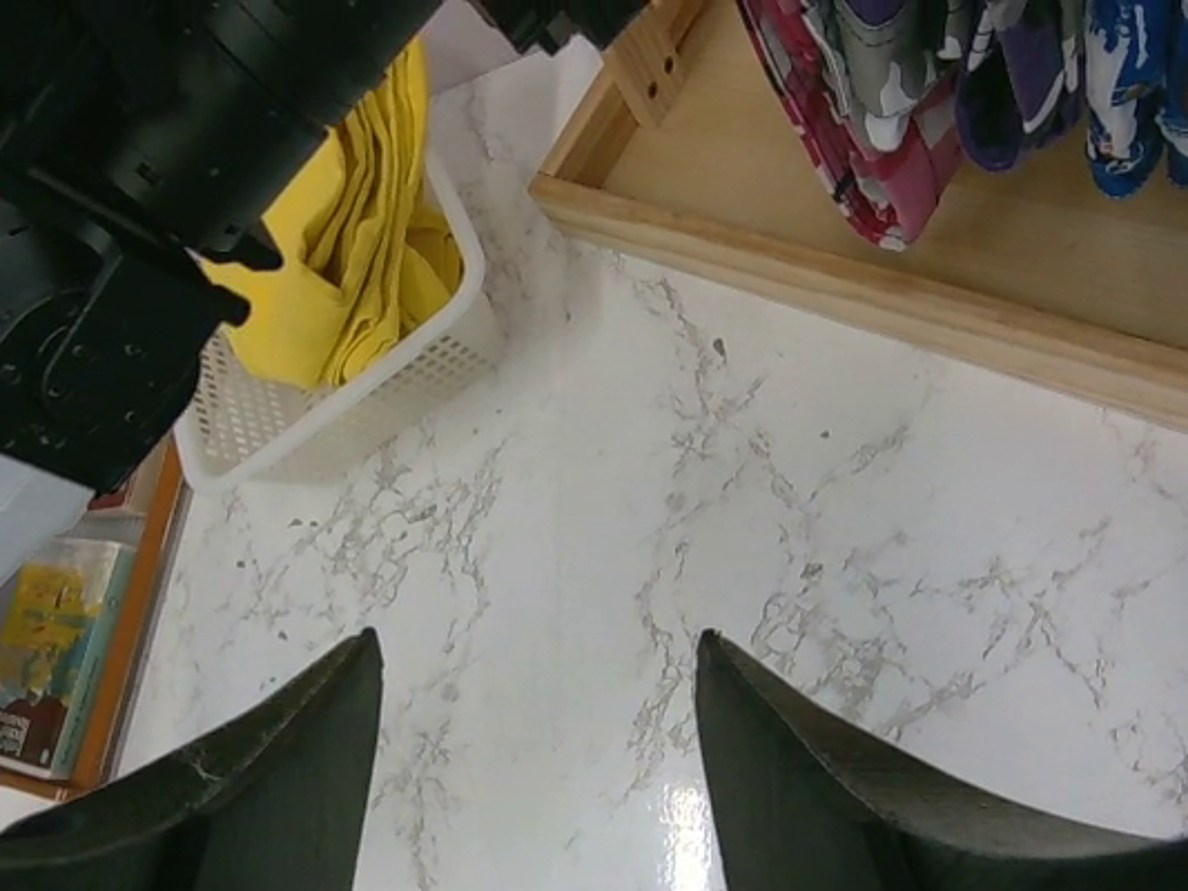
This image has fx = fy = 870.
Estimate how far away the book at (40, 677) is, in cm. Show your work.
Real size ≈ 19.7 cm
Endpoints: (10, 768), (86, 539)
Apparent size = sqrt((86 - 10)^2 + (768 - 539)^2) = 241 px
Distance from the camera = focal length * real size / apparent size = 870 * 19.7 / 241 = 71.1 cm
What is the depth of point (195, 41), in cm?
22.6
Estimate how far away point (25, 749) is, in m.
0.71
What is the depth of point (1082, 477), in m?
0.44
